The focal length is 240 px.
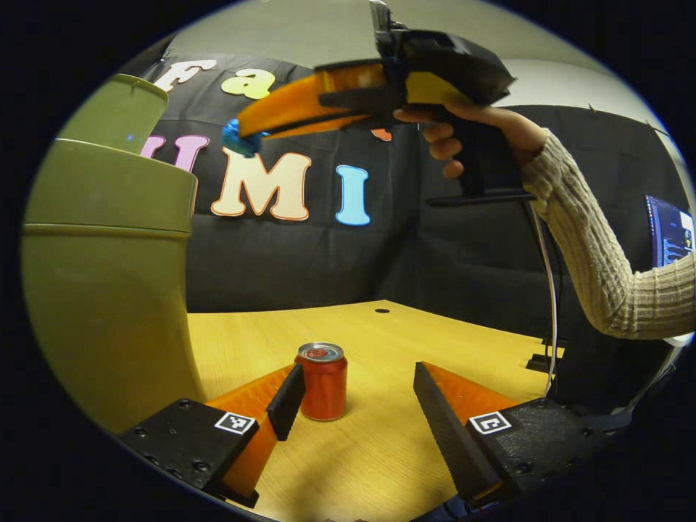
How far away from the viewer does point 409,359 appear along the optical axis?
1.229 feet

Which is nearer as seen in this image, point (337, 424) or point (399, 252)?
point (337, 424)

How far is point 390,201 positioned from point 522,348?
34.15 inches

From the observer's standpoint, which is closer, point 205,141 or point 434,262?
point 205,141

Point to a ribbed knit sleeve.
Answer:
[608,253]

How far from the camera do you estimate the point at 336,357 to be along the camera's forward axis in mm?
200

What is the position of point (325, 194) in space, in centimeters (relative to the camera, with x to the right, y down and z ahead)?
(-8.9, -28.6, 83.9)

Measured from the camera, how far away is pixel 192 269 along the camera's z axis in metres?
0.586

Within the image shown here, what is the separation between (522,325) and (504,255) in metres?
0.342

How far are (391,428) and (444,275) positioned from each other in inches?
34.59

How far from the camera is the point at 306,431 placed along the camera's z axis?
0.174 meters

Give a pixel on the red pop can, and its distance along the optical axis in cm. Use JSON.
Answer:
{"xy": [322, 380], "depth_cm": 18.5}

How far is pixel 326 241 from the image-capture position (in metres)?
0.852

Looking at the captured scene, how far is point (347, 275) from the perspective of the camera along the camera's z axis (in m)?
0.914

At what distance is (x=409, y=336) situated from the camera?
20.29 inches

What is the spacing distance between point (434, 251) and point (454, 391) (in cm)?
97.9

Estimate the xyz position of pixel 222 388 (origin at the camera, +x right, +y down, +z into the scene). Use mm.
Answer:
(-171, 191, 229)

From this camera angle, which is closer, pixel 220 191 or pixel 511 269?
pixel 220 191

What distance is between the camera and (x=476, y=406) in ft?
0.234
